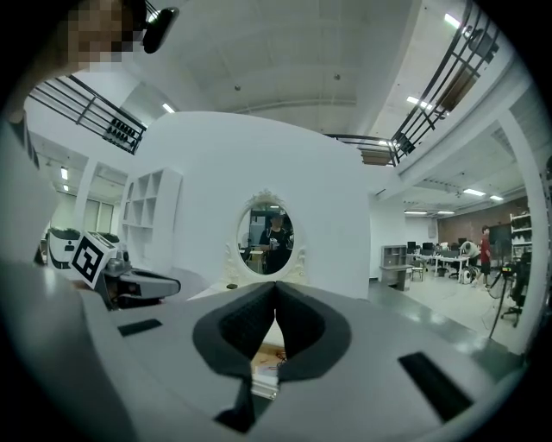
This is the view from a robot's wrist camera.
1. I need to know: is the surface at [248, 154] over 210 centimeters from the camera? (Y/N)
N
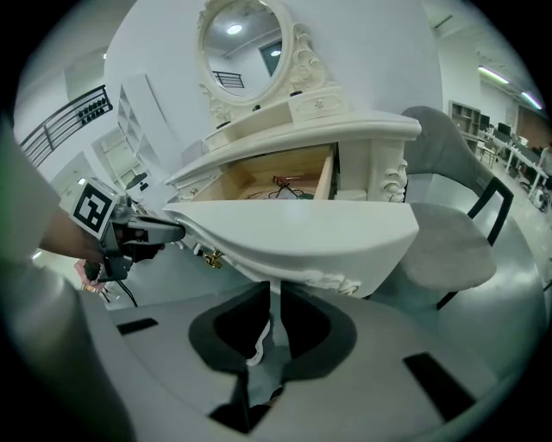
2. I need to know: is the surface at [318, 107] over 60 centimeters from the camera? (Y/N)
N
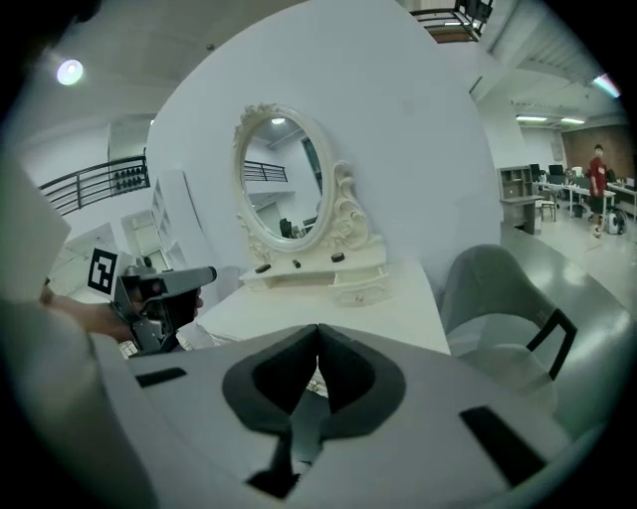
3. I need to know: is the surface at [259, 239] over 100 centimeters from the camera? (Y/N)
N
